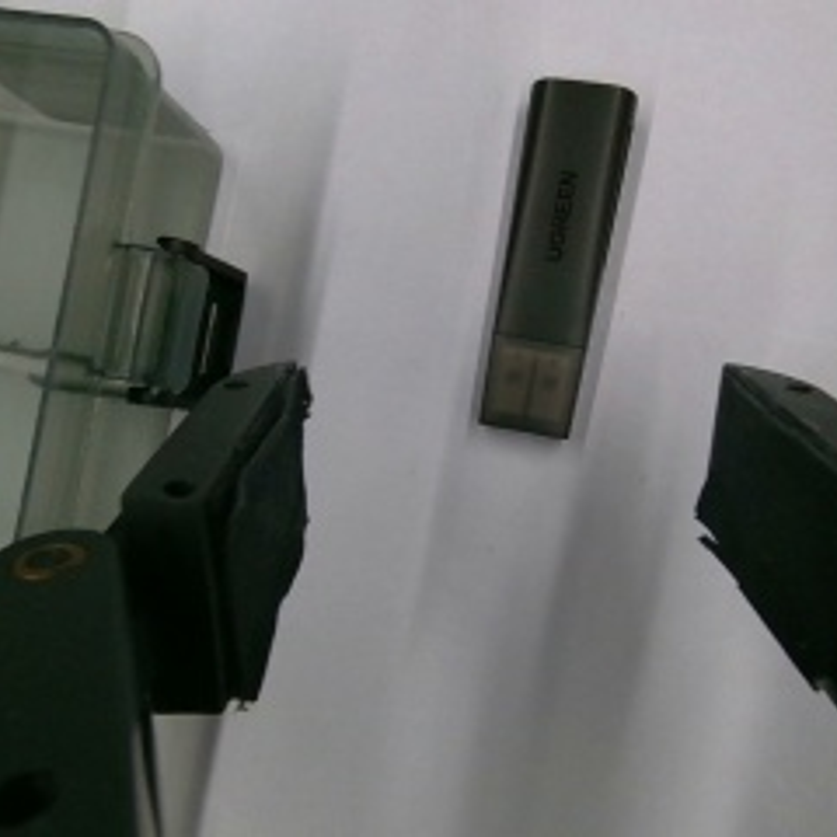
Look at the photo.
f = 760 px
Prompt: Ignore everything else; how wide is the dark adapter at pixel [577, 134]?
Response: 1.7 centimeters

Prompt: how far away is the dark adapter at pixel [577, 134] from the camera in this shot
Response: 12.8 centimeters

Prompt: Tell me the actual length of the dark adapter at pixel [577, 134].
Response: 5.9 centimeters

